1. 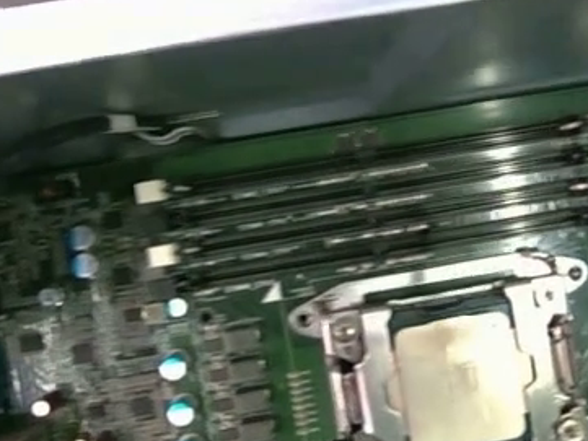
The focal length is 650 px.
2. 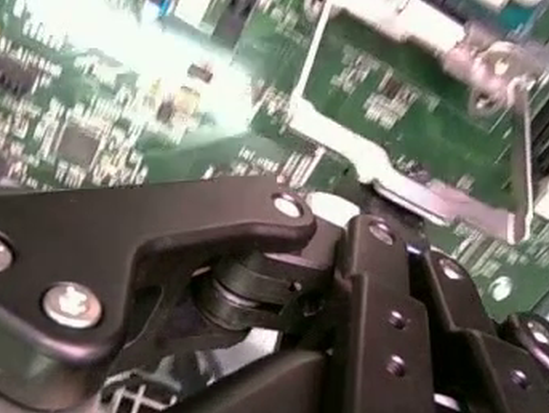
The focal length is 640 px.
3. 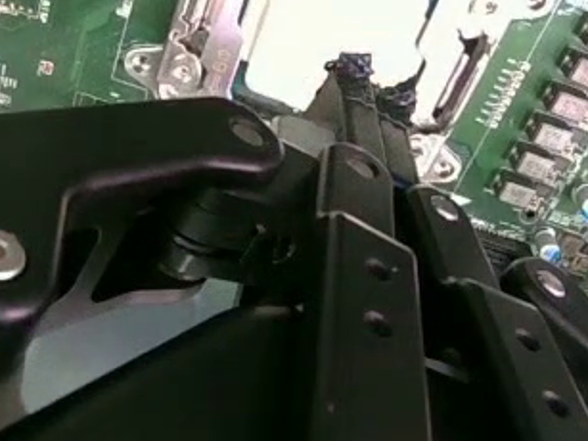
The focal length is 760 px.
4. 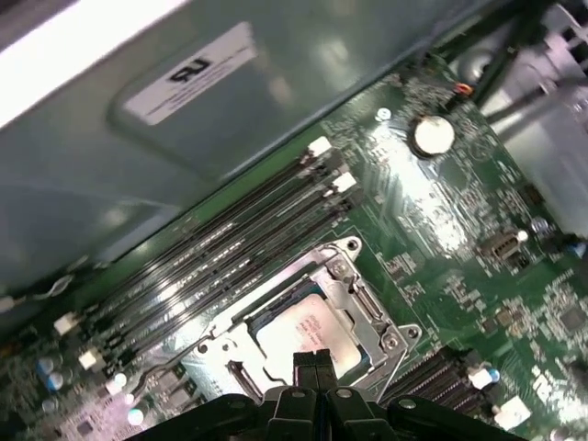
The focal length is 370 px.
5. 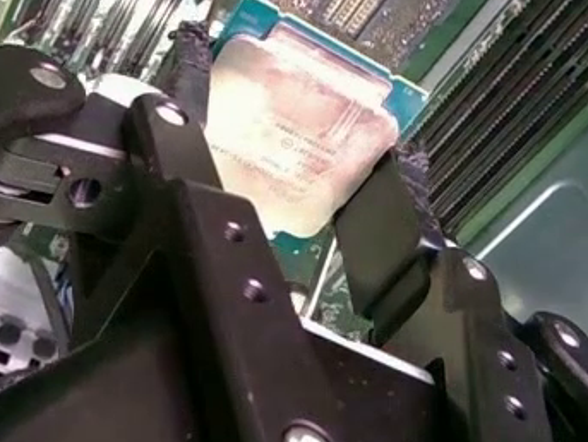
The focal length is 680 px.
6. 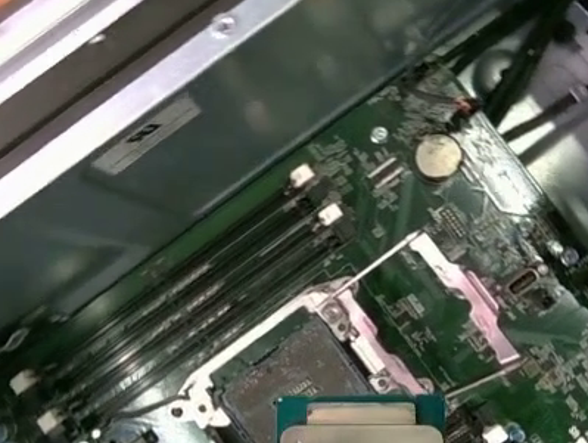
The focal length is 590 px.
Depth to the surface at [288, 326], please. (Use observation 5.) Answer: 7.7 cm
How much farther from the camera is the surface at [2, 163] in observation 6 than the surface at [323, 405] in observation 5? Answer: 4.9 cm
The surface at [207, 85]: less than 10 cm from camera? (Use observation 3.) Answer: No
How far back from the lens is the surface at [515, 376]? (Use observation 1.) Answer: 21.4 cm
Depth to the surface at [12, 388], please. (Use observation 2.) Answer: 7.0 cm
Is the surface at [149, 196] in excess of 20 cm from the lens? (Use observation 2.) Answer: No
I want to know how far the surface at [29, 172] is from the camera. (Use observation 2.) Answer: 20.8 cm
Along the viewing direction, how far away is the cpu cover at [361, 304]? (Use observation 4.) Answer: 18.3 cm
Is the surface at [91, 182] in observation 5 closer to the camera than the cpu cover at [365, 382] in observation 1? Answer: Yes
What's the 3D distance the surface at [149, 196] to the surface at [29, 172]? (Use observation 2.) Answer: 12.4 cm
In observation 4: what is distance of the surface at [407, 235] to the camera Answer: 19.0 cm
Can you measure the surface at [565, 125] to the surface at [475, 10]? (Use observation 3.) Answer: 4.5 cm
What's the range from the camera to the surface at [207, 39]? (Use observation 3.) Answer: 20.1 cm
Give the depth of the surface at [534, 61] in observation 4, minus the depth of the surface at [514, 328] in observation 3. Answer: 11.4 cm
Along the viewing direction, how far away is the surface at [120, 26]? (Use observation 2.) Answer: 18.4 cm
